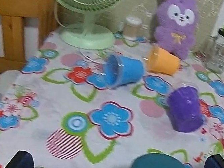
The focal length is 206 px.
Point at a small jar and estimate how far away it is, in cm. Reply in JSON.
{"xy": [132, 27], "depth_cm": 66.8}
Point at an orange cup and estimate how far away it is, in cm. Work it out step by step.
Position in the image: (162, 60)
Endpoints: (156, 73), (168, 52)
Size in pixels = sqrt((168 - 156)^2 + (73 - 52)^2) = 24 px
Physical size ≈ 6.5 cm
Depth = focal length * physical size / size in pixels = 206 * 6.5 / 24 = 55.8 cm
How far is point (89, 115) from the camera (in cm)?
37.9
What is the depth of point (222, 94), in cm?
54.2
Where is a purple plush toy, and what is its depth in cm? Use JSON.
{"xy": [177, 26], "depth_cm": 60.5}
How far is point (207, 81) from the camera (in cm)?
57.8
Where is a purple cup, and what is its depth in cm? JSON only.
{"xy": [183, 109], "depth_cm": 37.5}
